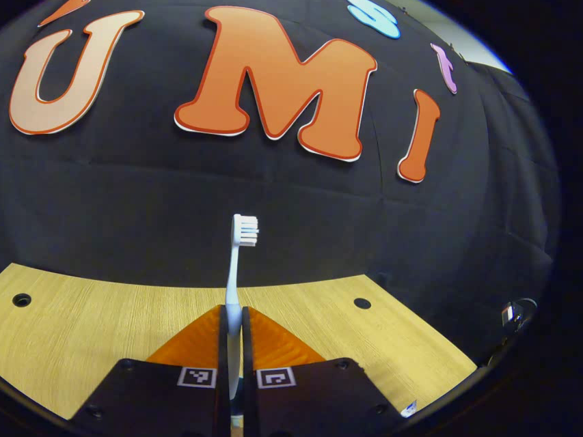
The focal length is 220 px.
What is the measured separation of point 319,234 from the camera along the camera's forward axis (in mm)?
528

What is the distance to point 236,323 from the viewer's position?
4.72 inches

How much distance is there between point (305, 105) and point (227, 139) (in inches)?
6.28

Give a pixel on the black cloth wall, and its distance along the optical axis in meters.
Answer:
[104, 203], 0.283 meters

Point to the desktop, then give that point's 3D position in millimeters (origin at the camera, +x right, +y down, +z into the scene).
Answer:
(83,332), at (-365, 265, 207)

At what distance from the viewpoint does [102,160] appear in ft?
0.814

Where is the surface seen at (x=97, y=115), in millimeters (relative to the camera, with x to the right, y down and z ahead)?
(-301, -199, 205)

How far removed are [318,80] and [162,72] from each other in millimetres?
274

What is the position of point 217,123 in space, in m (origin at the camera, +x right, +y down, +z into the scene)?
(-0.112, -0.175, 0.303)

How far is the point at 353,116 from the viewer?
1.290ft

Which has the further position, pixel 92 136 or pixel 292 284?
pixel 292 284

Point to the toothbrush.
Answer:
(234, 265)

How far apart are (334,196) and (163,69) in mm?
445

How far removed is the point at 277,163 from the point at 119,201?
0.306m

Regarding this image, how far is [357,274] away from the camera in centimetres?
72.1

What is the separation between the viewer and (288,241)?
500mm

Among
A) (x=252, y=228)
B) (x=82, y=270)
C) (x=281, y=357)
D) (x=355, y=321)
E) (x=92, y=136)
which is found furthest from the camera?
(x=355, y=321)

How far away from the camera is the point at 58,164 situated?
0.662 feet

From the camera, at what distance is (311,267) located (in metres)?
0.587

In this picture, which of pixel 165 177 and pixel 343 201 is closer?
pixel 165 177
